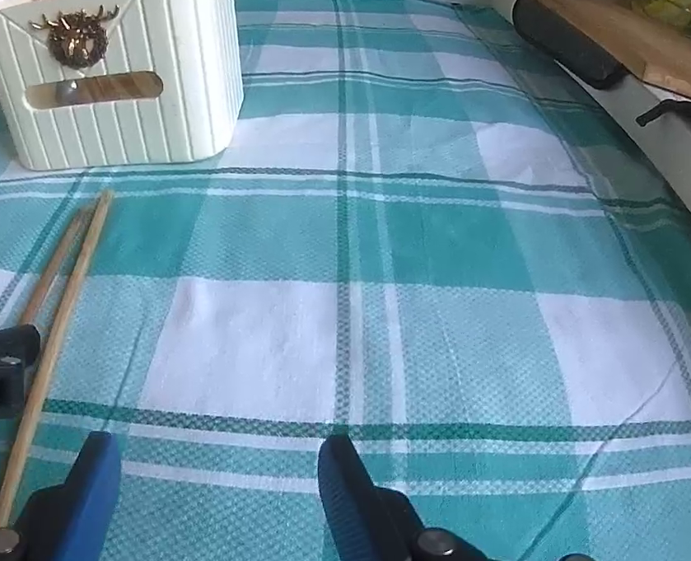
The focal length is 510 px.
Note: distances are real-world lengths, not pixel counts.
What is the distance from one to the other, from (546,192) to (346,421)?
0.701 ft

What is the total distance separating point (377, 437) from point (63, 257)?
0.19 m

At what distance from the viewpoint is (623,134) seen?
395 mm

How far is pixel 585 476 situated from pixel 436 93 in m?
0.33

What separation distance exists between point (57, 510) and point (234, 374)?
0.12 meters

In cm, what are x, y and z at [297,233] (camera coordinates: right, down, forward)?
(-2.5, -2.4, 26.4)

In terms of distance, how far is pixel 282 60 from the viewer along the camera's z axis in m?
0.45

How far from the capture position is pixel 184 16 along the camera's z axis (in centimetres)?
24.8

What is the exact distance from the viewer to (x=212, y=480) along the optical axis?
0.16m

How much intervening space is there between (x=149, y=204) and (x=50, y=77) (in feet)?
0.35

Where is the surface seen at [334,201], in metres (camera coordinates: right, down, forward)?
(-0.005, -0.045, 0.287)

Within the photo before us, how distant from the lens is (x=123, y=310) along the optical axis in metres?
0.22

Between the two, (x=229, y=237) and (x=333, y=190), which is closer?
(x=229, y=237)

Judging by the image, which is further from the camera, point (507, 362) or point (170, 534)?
point (507, 362)

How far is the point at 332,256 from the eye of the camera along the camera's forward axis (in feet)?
0.83

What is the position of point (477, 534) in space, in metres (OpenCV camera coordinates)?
(0.050, 0.085, 0.156)

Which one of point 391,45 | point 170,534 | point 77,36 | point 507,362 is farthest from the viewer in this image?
point 391,45

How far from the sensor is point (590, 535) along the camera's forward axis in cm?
15.5

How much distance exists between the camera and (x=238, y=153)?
12.66 inches

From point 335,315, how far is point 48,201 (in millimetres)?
199

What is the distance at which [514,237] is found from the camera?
0.28 m

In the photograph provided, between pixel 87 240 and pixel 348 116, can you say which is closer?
pixel 87 240

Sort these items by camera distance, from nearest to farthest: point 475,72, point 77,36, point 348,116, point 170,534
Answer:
point 170,534 → point 77,36 → point 348,116 → point 475,72
